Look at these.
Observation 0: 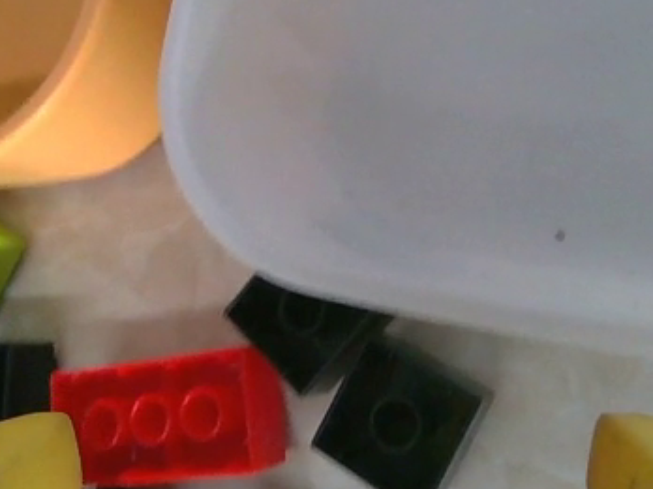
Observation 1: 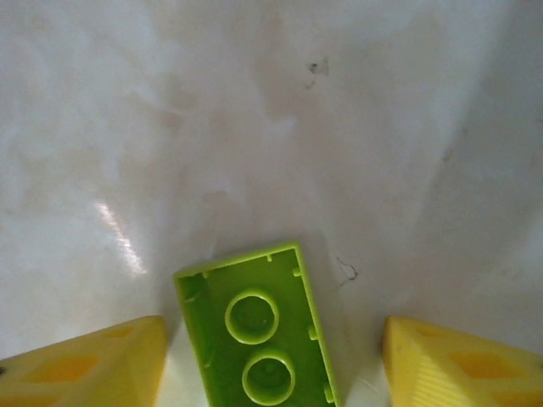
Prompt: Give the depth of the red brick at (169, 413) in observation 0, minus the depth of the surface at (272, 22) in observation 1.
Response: 111 mm

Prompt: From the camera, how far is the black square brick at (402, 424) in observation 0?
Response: 178 mm

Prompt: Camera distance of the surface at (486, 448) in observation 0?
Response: 193 mm

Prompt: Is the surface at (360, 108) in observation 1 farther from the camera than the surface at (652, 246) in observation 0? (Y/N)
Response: N

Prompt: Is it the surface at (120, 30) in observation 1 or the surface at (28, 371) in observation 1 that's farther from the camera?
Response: The surface at (120, 30) in observation 1

